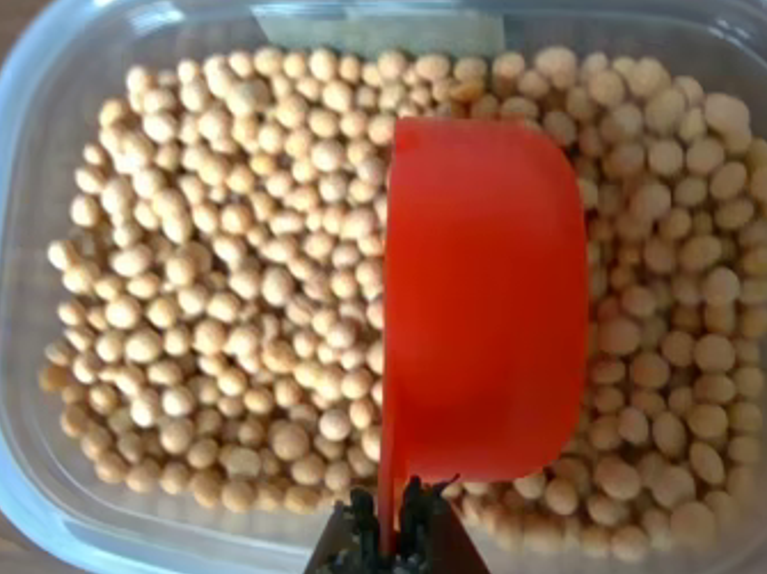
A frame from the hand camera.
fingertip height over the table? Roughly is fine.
I'd estimate 10 centimeters.
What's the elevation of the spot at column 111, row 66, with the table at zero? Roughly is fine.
Its height is 6 centimeters.
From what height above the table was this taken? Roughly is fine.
It's 19 centimeters up.
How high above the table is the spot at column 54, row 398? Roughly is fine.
It's 6 centimeters up.
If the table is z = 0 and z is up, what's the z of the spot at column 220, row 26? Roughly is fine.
Its height is 6 centimeters.
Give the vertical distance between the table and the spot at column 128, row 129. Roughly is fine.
Its height is 6 centimeters.
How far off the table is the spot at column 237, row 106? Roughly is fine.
It's 6 centimeters up.
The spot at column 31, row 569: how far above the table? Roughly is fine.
Its height is 0 centimeters.
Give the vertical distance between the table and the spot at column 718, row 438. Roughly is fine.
Its height is 5 centimeters.
